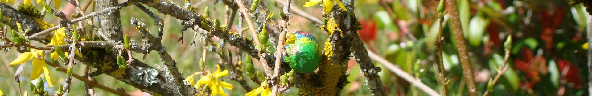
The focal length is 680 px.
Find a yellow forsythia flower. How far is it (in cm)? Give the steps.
Position in the image: (36, 65)
Opposite edges: (22, 54), (56, 83)
Apparent size = √((56 - 22)² + (83 - 54)²) = 45 px
Real size ≈ 4.0 cm
Distance from the camera = focal length × real size / apparent size = 680 × 4.0 / 45 = 60.4 cm
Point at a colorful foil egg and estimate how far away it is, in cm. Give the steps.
Position in the image: (302, 52)
Opposite edges: (293, 32), (310, 72)
Apparent size = √((310 - 293)² + (72 - 32)²) = 43 px
Real size ≈ 4.2 cm
Distance from the camera = focal length × real size / apparent size = 680 × 4.2 / 43 = 66.4 cm
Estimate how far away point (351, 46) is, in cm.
66.0
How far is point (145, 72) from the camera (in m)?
0.679
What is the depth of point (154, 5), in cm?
59.7
